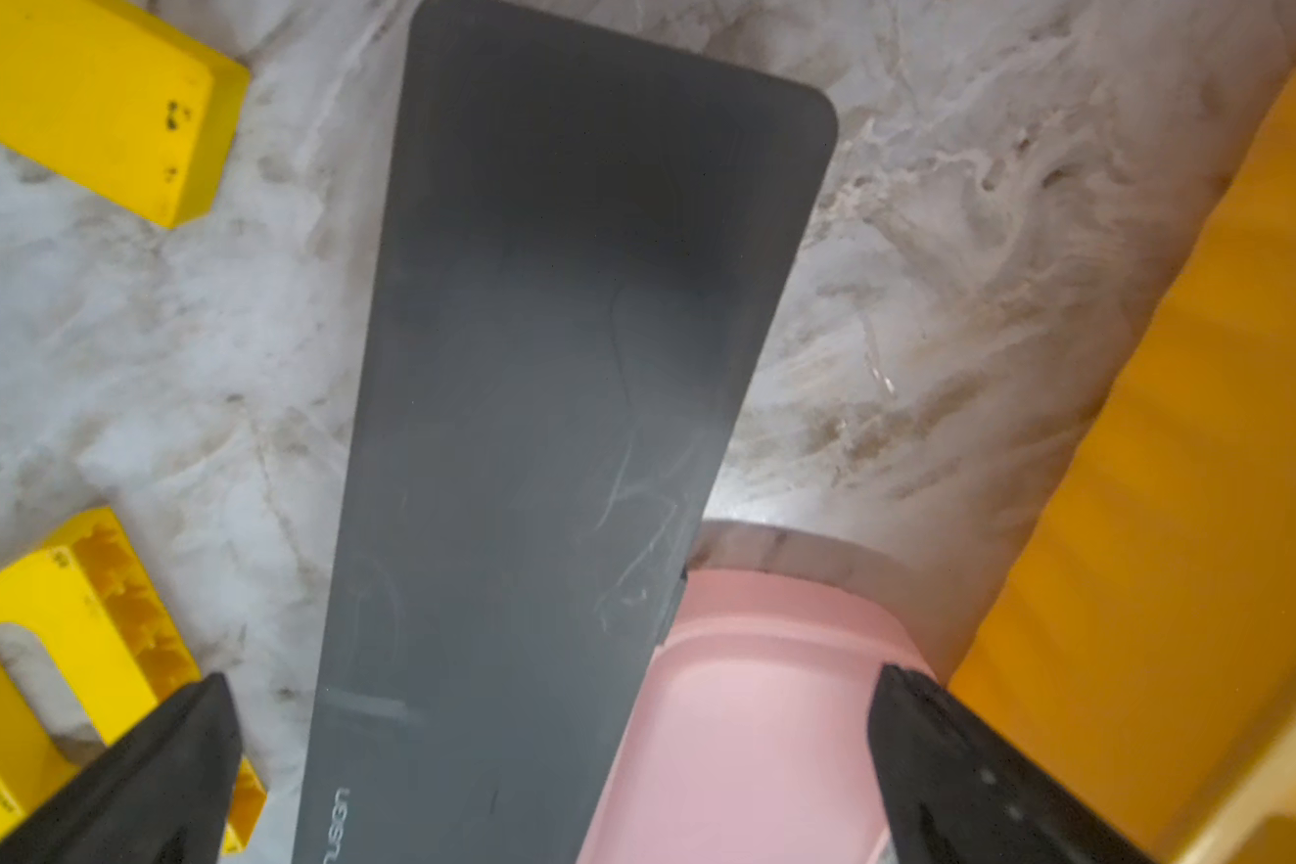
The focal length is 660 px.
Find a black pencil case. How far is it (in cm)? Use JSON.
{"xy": [570, 387], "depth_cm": 11.8}
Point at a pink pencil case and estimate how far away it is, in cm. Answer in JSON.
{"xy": [754, 745], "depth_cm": 15.8}
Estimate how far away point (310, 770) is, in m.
0.151
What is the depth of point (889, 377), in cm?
14.1
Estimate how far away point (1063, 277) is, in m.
0.133
